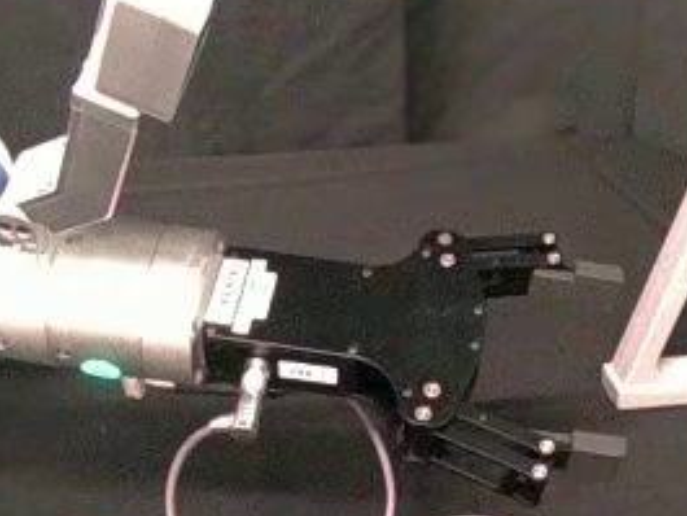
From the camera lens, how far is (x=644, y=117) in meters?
0.831

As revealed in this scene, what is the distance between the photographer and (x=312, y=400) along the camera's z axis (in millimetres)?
506

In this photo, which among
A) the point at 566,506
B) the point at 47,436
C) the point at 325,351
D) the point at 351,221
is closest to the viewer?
the point at 325,351

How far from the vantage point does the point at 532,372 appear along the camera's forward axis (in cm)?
53.4

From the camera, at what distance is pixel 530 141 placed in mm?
811

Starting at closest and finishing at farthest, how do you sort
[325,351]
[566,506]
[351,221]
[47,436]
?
[325,351] < [566,506] < [47,436] < [351,221]

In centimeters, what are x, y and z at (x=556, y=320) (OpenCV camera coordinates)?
(12.1, 3.6, 57.6)

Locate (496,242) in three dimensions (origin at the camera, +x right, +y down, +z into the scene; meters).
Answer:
(0.059, -0.005, 0.390)

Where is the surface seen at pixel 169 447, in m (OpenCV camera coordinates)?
(-0.081, 0.089, 0.477)

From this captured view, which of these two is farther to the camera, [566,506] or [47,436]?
[47,436]

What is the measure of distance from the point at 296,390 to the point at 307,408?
0.143m

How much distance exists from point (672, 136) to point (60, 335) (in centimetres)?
61.4

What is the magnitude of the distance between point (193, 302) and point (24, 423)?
18.7 centimetres

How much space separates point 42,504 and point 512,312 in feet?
0.912

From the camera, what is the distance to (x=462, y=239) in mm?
387

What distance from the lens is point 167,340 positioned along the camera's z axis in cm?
35.1

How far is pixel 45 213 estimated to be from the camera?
32.7 cm

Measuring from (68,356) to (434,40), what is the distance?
0.502 meters

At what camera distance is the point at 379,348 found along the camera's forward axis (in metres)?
0.349

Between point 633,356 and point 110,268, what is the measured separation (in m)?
0.270

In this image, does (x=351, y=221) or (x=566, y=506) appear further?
(x=351, y=221)

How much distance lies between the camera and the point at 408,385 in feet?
1.115
